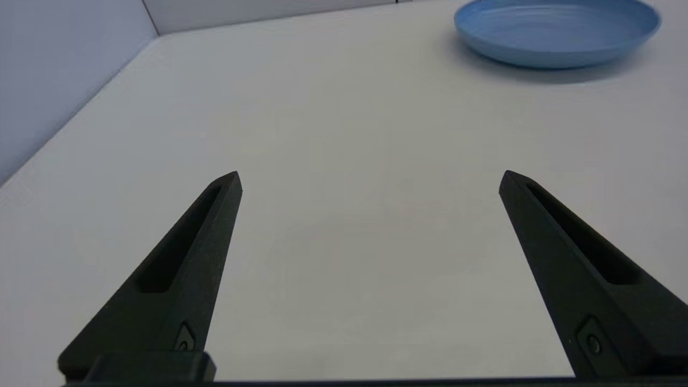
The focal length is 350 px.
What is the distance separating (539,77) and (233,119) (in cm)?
30.2

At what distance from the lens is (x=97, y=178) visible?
295mm

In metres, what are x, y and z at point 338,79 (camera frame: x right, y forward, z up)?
(-0.011, 0.382, 0.130)

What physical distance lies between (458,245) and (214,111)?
0.28m

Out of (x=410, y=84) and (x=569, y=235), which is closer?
(x=569, y=235)

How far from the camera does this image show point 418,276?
19.0 cm

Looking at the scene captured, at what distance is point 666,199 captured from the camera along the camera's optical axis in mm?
209

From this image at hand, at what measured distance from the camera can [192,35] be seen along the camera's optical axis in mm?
566

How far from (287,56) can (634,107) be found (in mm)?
374

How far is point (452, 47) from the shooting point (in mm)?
410

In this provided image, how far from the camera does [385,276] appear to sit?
0.632 feet

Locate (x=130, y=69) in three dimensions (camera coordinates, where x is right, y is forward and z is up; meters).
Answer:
(-0.310, 0.486, 0.183)

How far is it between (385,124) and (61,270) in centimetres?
25.9

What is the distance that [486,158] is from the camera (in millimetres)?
256

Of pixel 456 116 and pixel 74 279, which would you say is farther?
pixel 456 116

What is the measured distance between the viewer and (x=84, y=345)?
6.1cm

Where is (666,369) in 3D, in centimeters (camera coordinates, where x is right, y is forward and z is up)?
(5.7, 6.2, -3.1)

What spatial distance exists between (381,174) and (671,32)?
0.38m

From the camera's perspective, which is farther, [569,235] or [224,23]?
[224,23]

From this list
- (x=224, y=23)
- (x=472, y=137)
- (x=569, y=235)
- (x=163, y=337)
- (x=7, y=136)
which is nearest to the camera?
(x=163, y=337)

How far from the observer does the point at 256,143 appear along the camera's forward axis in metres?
0.31

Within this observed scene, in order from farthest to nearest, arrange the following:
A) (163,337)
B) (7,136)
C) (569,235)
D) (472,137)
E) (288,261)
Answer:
(7,136) → (472,137) → (288,261) → (569,235) → (163,337)

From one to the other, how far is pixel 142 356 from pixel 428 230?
0.18m
